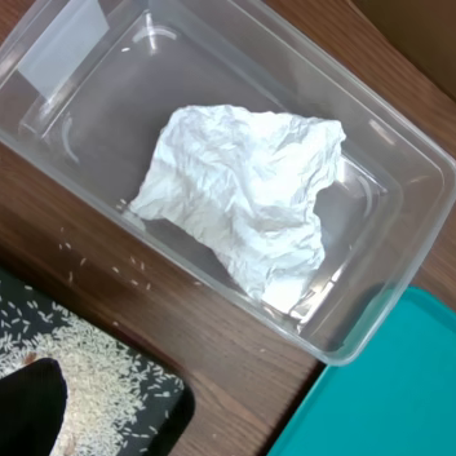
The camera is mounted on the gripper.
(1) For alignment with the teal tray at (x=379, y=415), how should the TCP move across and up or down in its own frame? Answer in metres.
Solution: 0.11 m to the right / 0.27 m down
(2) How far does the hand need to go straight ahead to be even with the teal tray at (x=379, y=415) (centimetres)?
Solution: about 22 cm
